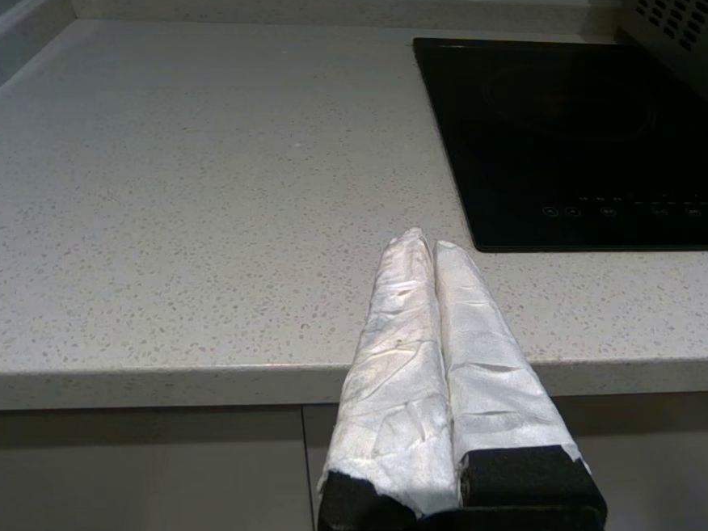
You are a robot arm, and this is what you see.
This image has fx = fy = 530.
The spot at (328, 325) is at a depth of 31.3 centimeters.
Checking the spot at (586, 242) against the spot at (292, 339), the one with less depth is the spot at (292, 339).
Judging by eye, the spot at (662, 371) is 31.3 centimeters from the camera.
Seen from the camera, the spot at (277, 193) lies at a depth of 41.6 centimeters.
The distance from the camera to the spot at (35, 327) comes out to 30.7 centimeters.
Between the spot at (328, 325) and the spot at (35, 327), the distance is 16.7 centimeters.
